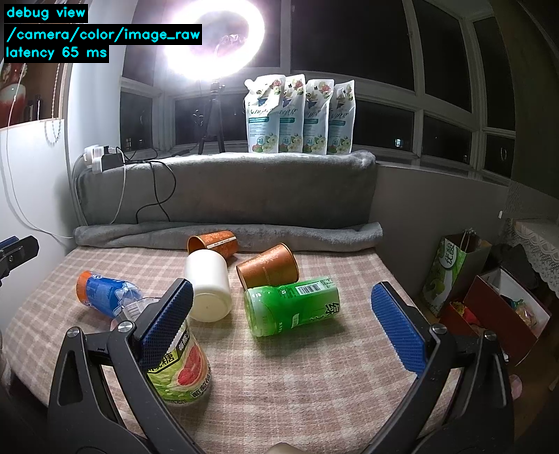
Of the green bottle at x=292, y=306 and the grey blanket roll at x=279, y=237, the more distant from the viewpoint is the grey blanket roll.
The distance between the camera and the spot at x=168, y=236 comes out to 435mm.
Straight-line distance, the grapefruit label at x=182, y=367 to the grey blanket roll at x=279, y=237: 326mm.
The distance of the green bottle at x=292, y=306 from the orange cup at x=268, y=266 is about 87mm.
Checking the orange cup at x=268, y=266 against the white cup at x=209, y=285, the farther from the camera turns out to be the orange cup.
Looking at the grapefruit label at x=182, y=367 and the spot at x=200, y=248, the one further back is the spot at x=200, y=248.
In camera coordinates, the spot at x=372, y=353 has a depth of 212mm.
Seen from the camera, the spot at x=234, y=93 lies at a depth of 1031mm.
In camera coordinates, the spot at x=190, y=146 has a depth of 1141mm.
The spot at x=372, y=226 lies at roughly 446mm from the camera.
